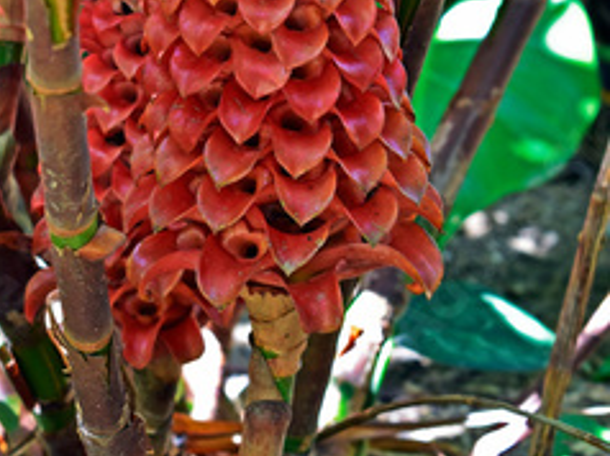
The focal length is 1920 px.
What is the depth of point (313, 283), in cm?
68.4
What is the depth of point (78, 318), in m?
0.68
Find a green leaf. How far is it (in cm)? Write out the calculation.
Position in the image: (475, 331)
Edges: (403, 316), (549, 347)
Size in pixels = sqrt((549 - 403)^2 + (347 - 316)^2) = 149 px
Actual size ≈ 8.2 cm
Distance from the camera = focal length * actual size / size in pixels = 1920 * 8.2 / 149 = 105.7 cm
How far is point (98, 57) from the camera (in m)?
0.78
